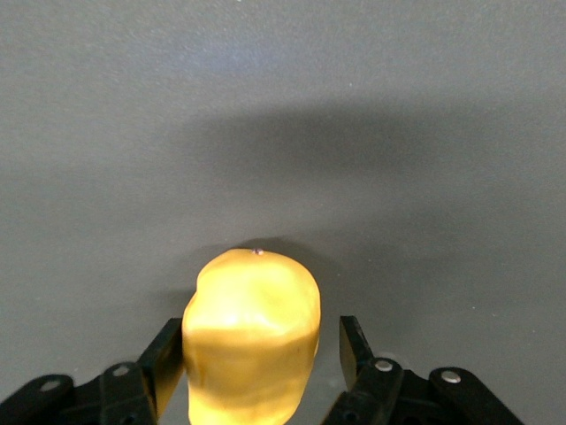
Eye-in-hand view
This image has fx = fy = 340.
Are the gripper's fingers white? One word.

Black.

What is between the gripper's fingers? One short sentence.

A smooth, rounded yellow object is between the gripper's fingers.

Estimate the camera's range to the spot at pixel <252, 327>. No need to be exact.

Somewhere near 126 millimeters.

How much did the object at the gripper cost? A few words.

Can't tell from the photo.

